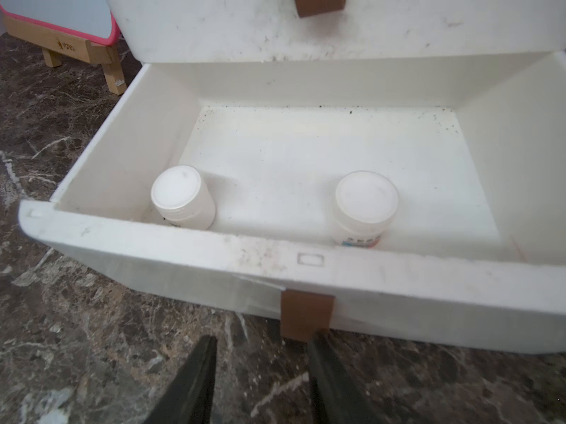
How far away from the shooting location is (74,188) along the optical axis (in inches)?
4.18

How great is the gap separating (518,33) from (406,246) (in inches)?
4.41

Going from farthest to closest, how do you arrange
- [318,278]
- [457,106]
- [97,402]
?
1. [457,106]
2. [97,402]
3. [318,278]

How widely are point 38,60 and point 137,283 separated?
44.3 cm

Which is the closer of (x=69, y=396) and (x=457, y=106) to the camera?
(x=69, y=396)

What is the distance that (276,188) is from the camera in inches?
7.19

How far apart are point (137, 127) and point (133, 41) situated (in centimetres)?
5.1

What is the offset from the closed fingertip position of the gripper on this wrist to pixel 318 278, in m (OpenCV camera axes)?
(0.021, -0.030, -0.014)

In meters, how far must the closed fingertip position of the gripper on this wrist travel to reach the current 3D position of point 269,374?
0.049

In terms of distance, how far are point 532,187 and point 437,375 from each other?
0.368 ft

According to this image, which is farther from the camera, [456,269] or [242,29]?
[242,29]

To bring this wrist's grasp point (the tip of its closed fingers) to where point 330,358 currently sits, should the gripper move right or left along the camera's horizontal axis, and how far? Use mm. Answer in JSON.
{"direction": "right", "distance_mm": 25}

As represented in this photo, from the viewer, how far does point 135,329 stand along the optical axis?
14.2 cm

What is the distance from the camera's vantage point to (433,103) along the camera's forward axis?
0.214 meters

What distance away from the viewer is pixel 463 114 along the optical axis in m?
0.206

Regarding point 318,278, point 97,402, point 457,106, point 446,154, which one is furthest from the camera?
point 457,106

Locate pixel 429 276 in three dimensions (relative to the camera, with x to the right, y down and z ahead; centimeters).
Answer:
(4.6, 1.9, 8.0)

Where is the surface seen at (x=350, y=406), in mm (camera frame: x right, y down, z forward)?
(17, 47, 63)

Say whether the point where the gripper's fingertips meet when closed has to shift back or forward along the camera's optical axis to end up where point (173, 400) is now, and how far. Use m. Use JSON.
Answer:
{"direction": "back", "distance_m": 0.035}

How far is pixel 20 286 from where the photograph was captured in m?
0.156

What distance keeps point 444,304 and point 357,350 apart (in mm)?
72

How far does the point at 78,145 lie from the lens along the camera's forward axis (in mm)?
231

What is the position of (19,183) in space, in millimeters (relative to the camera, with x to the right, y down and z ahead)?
(-259, -27, 207)

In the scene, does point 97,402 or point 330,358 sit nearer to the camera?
point 330,358

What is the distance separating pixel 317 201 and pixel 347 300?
0.091 metres

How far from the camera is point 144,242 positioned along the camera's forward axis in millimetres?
87

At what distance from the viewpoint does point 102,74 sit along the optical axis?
301 millimetres
